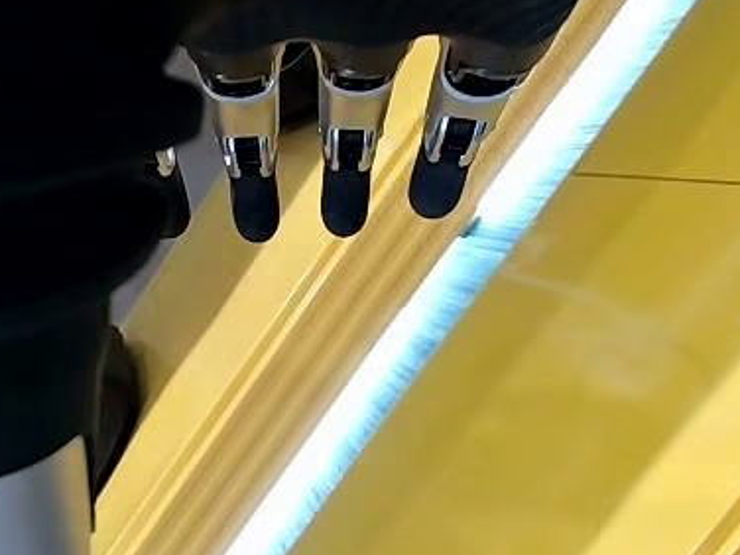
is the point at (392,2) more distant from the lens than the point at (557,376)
no
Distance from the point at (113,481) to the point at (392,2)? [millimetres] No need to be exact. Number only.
312
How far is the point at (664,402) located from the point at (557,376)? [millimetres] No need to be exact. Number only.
119
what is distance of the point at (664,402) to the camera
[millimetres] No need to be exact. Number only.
468
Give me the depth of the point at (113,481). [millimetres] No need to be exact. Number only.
317
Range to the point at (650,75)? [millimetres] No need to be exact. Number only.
681
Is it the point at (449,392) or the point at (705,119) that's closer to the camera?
point at (705,119)
